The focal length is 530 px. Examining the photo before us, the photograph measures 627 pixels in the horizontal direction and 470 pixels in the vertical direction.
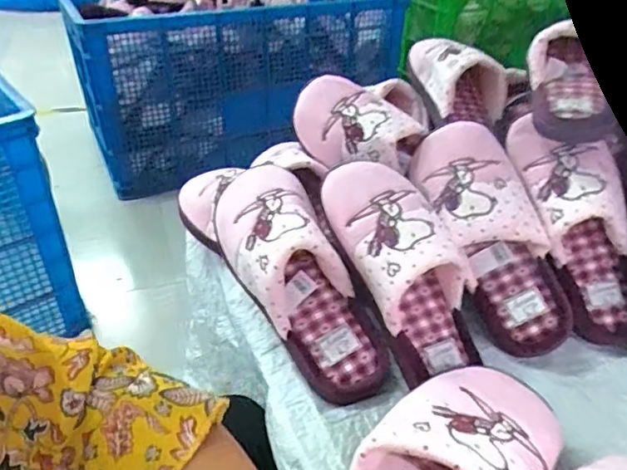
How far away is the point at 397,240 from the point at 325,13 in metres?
1.328

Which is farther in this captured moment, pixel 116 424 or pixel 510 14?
pixel 510 14

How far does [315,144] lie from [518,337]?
29.1 centimetres

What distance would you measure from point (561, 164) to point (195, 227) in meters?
0.385

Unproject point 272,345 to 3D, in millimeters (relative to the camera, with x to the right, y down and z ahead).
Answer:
(-38, 103, 490)

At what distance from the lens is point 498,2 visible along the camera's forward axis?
197.0 cm

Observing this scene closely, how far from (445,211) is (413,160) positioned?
0.084 m

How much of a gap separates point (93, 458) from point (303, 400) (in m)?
0.223

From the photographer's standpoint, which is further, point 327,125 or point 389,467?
point 327,125

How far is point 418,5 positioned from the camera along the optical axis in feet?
6.447

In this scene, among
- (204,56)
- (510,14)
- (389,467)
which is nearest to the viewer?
(389,467)

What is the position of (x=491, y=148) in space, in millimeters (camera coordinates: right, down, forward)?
(178, -87, 527)

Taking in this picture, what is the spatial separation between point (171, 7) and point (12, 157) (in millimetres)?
988

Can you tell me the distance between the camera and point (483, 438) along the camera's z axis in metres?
0.356

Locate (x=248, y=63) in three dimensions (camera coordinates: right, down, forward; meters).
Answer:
(-0.199, -0.525, 1.614)

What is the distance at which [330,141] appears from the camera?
0.582 m

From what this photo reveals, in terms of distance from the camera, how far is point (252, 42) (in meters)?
1.580

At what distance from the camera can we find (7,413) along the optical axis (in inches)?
8.92

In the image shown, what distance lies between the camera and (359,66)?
1.795m

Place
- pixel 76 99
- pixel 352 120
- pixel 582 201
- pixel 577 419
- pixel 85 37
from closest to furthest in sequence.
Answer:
pixel 577 419
pixel 582 201
pixel 352 120
pixel 85 37
pixel 76 99

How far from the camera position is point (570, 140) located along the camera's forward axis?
20.06 inches

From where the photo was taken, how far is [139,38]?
143.6 cm
